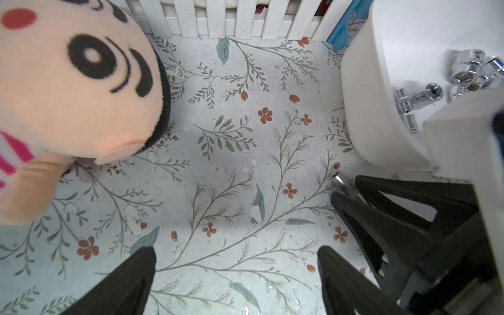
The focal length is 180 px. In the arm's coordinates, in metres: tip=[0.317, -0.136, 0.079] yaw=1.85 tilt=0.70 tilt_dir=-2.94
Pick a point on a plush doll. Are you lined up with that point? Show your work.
Plush doll: pixel (84, 90)
Going straight down, the gripper lands at: (235, 231)
Error right in the image ≈ -0.082 m
Error up in the image ≈ 0.079 m
Image right, in the arm's axes = (cos(yaw), sin(yaw)) = (cos(1.85), sin(1.85)) = (-0.276, 0.961)
Image up, in the arm's axes = (-sin(yaw), cos(yaw)) = (-0.961, -0.276)
Move = error right · image right + error up · image up = -0.082 · (-0.276, 0.961) + 0.079 · (-0.961, -0.276) = (-0.053, -0.101) m
New position = tip + move = (0.317, -0.136) + (-0.053, -0.101) = (0.264, -0.237) m
Length of the move = √((-0.053)² + (-0.101)²) = 0.114 m
Lined up (within 0.02 m)? 0.114 ≥ 0.02, so no
